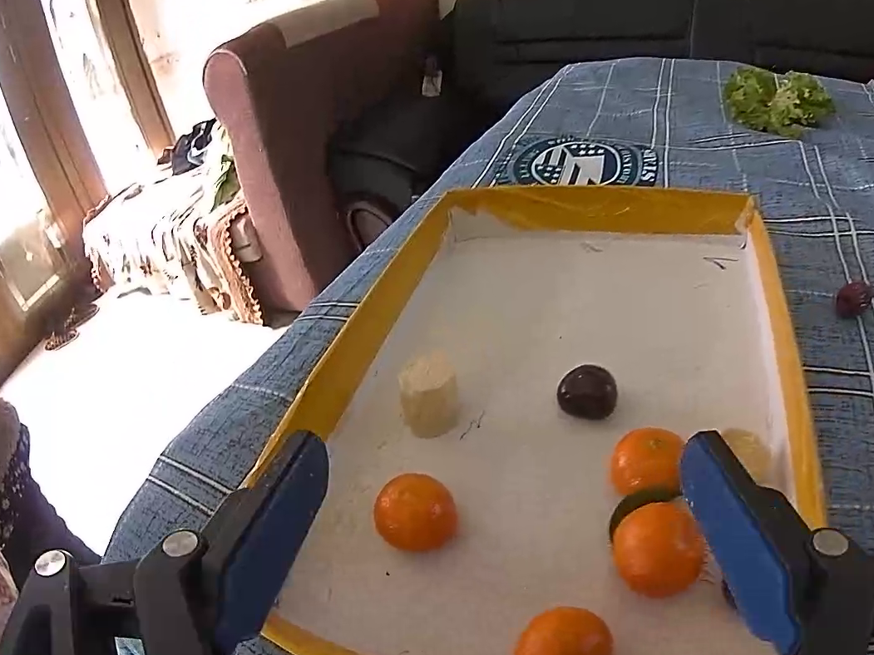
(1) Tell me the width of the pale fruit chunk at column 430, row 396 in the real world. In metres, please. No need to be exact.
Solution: I'd say 0.03 metres.
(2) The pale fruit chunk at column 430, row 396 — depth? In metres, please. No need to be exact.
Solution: About 0.24 metres.
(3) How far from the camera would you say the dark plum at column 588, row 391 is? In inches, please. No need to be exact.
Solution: 9 inches, roughly.
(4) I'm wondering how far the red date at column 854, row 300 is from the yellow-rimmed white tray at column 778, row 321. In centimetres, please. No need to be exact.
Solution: They're about 8 centimetres apart.
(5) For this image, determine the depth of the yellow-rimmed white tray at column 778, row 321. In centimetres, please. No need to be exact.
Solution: That's 24 centimetres.
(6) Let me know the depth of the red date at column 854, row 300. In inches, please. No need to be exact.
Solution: 10 inches from the camera.
